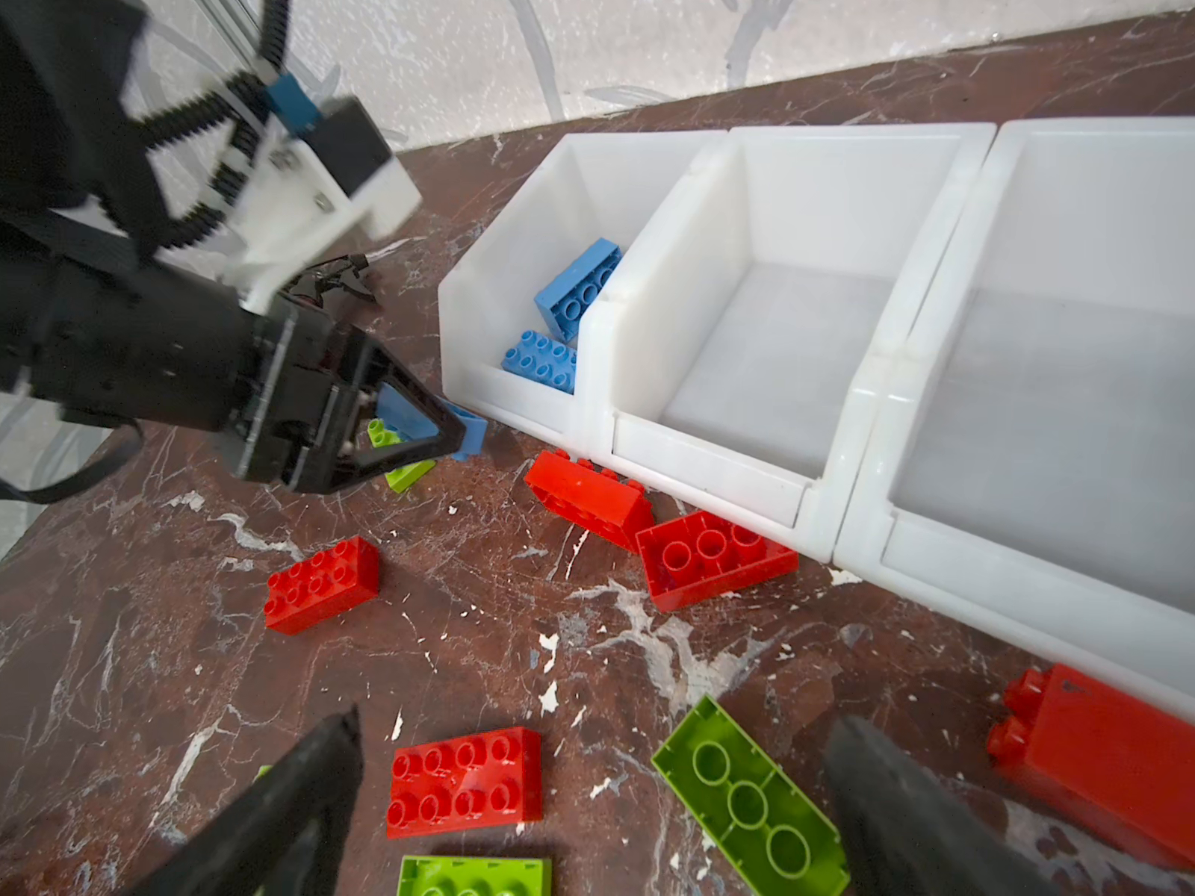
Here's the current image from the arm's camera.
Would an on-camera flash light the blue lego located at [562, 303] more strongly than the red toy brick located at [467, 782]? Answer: No
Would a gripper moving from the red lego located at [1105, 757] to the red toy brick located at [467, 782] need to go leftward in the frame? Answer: Yes
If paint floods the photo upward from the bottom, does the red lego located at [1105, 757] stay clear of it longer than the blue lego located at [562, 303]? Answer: No
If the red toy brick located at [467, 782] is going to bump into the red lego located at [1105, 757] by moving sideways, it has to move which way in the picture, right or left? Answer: Right
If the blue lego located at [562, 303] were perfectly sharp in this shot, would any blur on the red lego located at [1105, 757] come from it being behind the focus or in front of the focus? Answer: In front of the focus
